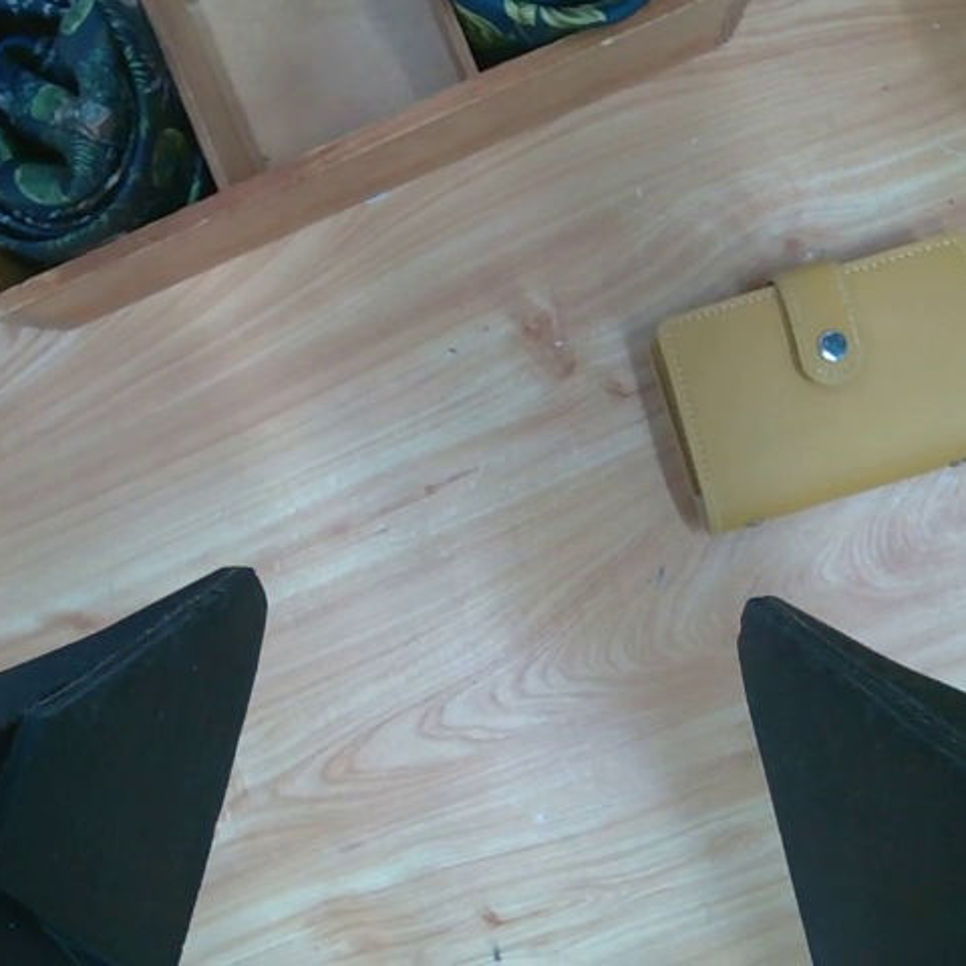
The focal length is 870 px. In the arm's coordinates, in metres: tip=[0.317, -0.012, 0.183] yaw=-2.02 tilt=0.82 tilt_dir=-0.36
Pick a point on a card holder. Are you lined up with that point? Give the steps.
Card holder: pixel (832, 377)
Where the gripper would land, going straight down: (534, 516)
Offset right in the image ≈ 0.097 m
Offset up in the image ≈ 0.050 m
Image right, in the arm's axes = (cos(yaw), sin(yaw)) = (cos(-2.02), sin(-2.02)) = (-0.434, -0.901)
Image up, in the arm's axes = (-sin(yaw), cos(yaw)) = (0.901, -0.434)
Move = offset right × image right + offset up × image up = 0.097 × (-0.434, -0.901) + 0.050 × (0.901, -0.434) = (0.003, -0.109) m
Target = tip + move = (0.317, -0.012) + (0.003, -0.109) = (0.320, -0.121) m
Length of the move = √(0.003² + (-0.109)²) = 0.109 m
Lined up (within 0.02 m)? 0.109 ≥ 0.02, so no
